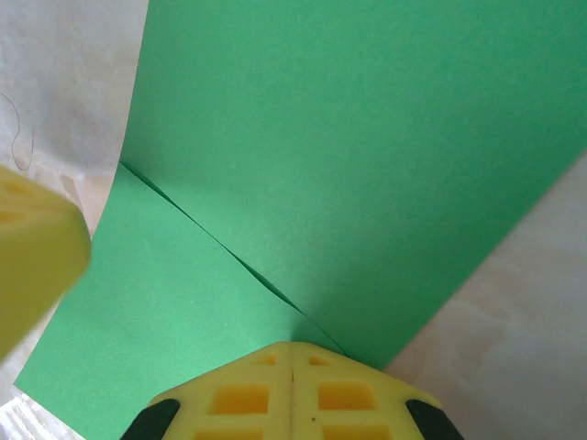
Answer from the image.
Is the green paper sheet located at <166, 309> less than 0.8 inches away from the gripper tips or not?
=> no
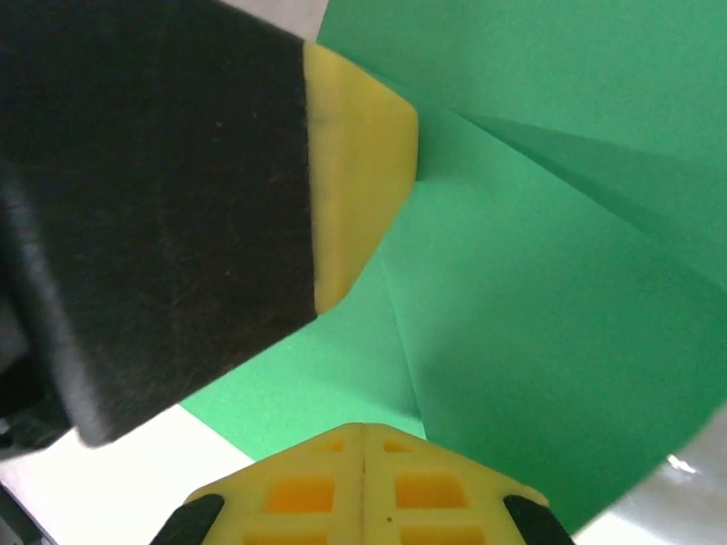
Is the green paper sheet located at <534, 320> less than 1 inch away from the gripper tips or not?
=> no
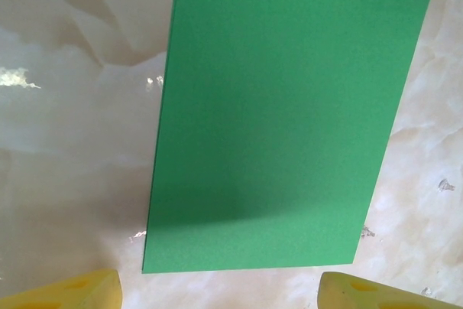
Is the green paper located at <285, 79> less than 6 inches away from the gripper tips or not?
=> yes
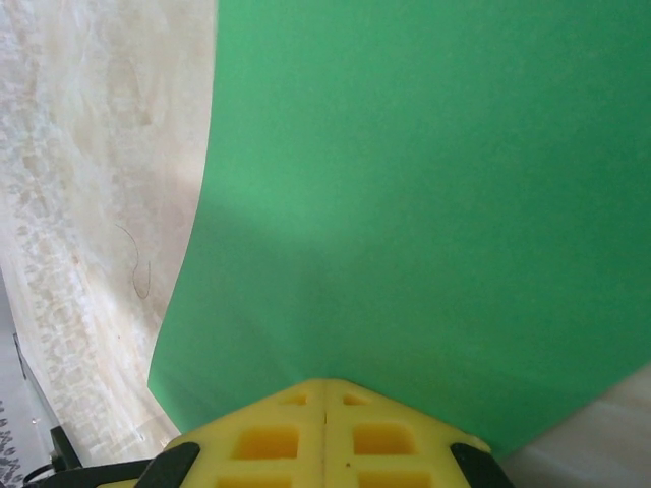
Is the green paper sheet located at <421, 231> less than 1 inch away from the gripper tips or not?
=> no
